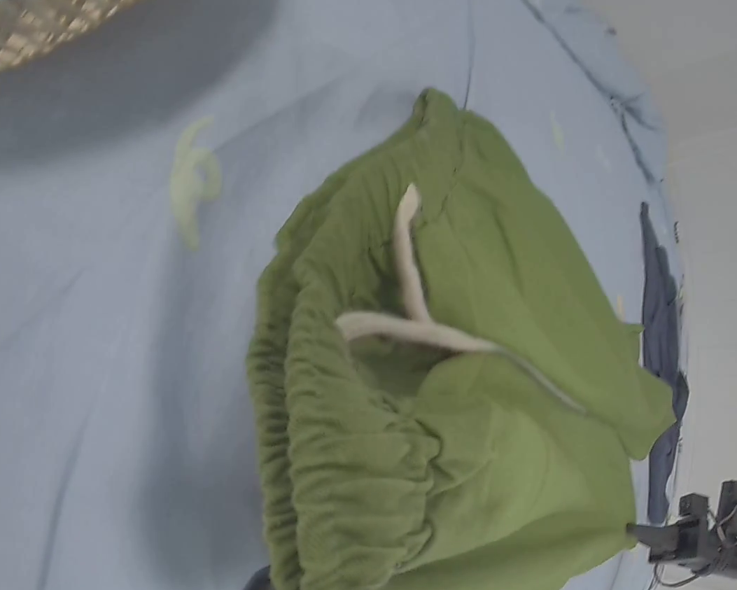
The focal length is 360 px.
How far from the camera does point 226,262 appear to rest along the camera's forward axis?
0.438 ft

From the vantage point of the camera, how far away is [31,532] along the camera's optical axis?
0.067 m

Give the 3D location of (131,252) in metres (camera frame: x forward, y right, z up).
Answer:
(0.112, -0.081, 0.019)

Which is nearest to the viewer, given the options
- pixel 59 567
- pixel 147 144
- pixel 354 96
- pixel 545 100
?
pixel 59 567

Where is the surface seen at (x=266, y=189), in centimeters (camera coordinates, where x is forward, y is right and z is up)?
(15.1, -4.1, 4.6)

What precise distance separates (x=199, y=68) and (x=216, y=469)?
0.558 ft

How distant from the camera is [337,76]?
193mm

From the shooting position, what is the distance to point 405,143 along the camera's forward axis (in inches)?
7.73

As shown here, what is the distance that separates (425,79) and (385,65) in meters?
0.038

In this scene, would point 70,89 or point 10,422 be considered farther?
point 70,89

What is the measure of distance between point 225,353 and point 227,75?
0.412ft

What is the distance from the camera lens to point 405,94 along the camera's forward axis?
226mm

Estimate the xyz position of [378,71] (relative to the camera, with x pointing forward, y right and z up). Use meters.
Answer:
(0.216, 0.010, 0.138)

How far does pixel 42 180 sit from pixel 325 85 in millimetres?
143

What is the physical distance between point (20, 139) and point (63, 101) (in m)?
0.022

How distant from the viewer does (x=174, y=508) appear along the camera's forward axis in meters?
0.100

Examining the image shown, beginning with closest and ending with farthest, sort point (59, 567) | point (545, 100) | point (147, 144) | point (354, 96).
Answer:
point (59, 567), point (147, 144), point (354, 96), point (545, 100)

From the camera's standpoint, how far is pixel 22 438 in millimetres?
75

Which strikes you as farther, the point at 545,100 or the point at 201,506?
the point at 545,100

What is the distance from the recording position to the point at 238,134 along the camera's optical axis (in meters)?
0.148

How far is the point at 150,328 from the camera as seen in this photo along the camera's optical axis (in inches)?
4.35

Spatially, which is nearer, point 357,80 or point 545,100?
point 357,80

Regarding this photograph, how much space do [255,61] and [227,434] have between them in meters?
0.171
